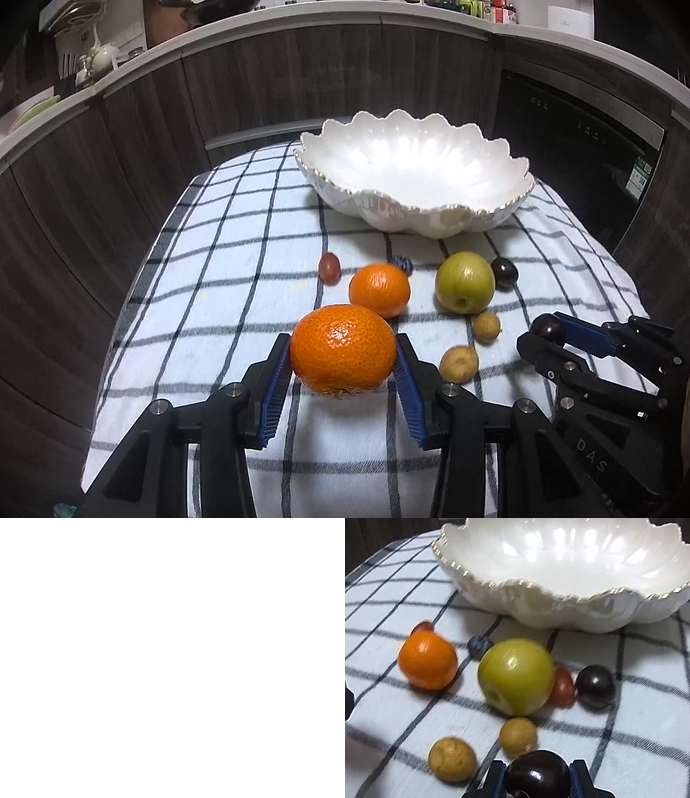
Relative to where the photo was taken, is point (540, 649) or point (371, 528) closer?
point (540, 649)

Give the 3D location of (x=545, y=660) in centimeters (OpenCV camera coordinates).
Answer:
(1.7, 0.2, 16.4)

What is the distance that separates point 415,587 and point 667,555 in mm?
301

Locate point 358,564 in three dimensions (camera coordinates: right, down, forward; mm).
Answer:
(-641, -394, 958)

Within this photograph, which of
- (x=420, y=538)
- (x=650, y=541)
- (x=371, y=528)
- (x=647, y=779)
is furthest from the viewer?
(x=371, y=528)

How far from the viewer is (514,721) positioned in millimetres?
156

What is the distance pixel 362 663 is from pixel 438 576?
0.512ft

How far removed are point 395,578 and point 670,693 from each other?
1.145 feet

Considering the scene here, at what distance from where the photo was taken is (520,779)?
3.86 inches

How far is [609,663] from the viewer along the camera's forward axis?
209 mm

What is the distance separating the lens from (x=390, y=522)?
868 millimetres

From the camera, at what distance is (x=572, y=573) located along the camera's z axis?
1.011ft

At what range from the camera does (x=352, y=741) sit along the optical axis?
6.64 inches

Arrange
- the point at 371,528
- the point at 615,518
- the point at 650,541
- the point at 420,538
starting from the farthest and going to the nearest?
1. the point at 371,528
2. the point at 420,538
3. the point at 615,518
4. the point at 650,541

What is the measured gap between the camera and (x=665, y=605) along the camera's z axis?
18.1 centimetres

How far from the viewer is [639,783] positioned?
135 mm

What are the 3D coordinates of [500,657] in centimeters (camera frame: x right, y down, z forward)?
(-1.0, -0.1, 16.1)

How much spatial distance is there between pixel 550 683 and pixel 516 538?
0.866ft

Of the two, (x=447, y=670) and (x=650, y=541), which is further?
(x=650, y=541)

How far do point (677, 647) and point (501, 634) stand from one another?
0.511 ft

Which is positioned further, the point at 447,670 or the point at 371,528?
the point at 371,528

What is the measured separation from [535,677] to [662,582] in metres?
0.203

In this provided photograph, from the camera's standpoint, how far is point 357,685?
0.685ft
